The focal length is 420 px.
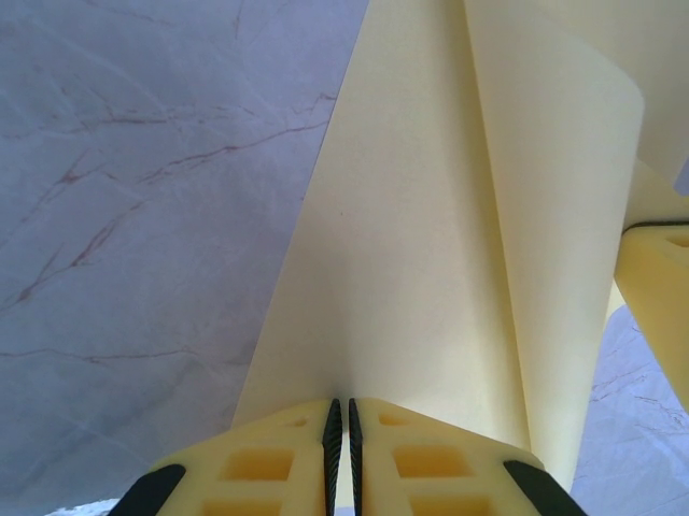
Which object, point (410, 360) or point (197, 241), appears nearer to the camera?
point (197, 241)

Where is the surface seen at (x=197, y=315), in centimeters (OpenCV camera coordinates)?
(-2.4, 1.0, 7.2)

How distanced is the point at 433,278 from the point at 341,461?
0.158 feet

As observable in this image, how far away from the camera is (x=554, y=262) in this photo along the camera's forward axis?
0.102m

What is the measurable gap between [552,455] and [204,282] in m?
0.124

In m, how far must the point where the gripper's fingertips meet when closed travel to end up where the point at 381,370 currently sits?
0.014

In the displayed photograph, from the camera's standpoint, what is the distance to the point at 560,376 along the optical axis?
118 mm

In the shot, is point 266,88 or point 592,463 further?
point 592,463

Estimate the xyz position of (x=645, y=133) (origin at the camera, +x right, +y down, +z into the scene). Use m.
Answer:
(0.075, -0.031, 0.102)

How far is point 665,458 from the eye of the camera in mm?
176

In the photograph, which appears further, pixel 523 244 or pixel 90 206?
pixel 523 244

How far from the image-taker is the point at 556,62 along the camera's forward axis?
85 millimetres

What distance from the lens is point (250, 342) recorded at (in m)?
0.078

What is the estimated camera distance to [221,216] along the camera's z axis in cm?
6.8

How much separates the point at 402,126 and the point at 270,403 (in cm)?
5.9

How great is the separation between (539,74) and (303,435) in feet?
0.271

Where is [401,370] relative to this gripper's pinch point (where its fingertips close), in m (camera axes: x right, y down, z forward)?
(0.013, -0.010, 0.002)

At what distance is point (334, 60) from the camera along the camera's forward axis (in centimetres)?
6.7

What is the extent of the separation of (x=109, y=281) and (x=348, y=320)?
4.3cm

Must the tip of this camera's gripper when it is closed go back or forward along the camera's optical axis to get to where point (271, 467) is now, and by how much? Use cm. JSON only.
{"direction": "back", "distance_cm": 2.3}

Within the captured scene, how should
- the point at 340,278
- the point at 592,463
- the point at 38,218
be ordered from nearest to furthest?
the point at 38,218, the point at 340,278, the point at 592,463

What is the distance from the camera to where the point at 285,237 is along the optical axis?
0.074m

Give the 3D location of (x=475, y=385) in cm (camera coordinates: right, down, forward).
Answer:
(3.5, 3.2, 10.7)

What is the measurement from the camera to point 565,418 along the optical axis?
4.99 inches

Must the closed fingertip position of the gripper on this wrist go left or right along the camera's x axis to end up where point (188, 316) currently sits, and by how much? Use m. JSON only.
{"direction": "left", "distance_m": 0.026}

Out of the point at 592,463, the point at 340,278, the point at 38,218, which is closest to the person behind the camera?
the point at 38,218
